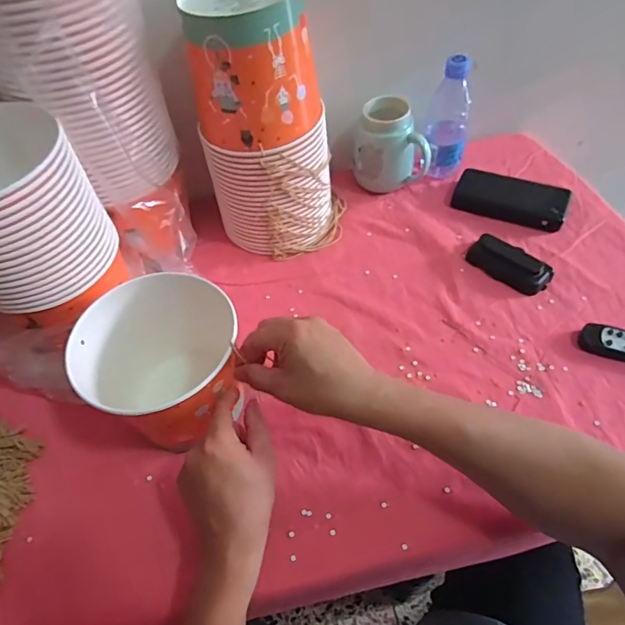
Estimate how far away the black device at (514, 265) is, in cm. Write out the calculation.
Endpoints: (470, 245), (547, 285)
True size ≈ 11.6 cm
Size in the image = √((547 − 470)² + (285 − 245)²) = 87 px
Focal length ≈ 460 px
Depth = focal length × true size ÷ size in the image = 460 × 11.6 ÷ 87 = 61.3 cm
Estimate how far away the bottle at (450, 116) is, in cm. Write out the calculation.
Endpoints: (454, 54), (441, 179)
True size ≈ 18.5 cm
Size in the image = √((454 − 441)² + (179 − 54)²) = 126 px
Depth = focal length × true size ÷ size in the image = 460 × 18.5 ÷ 126 = 67.5 cm
